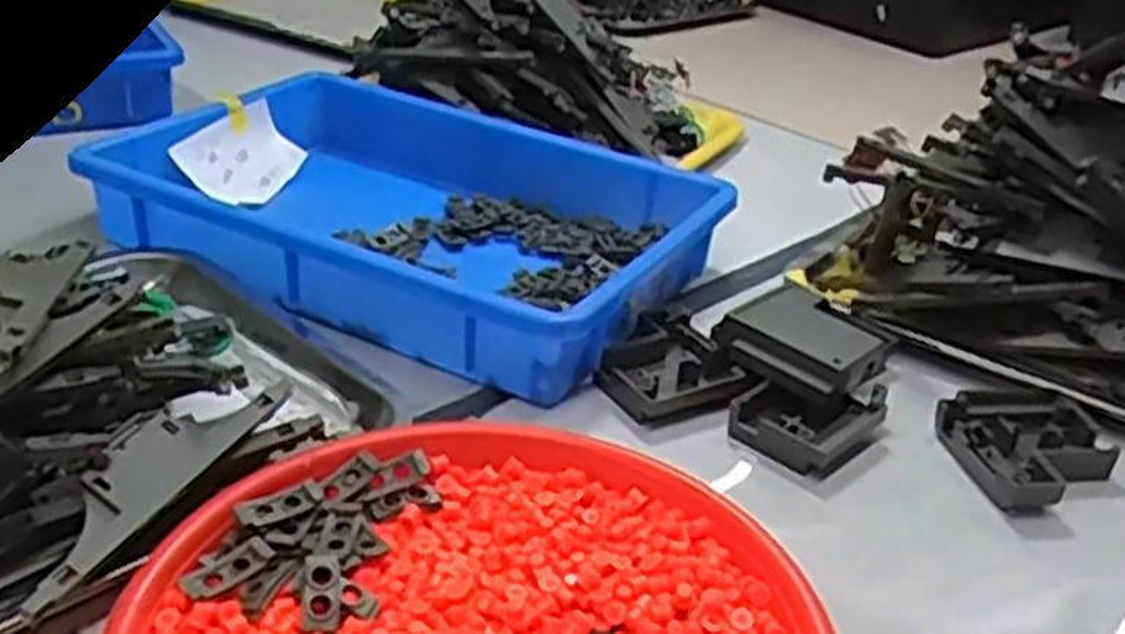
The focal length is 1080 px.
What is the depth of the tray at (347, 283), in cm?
71.3
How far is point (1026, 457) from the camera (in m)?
0.546
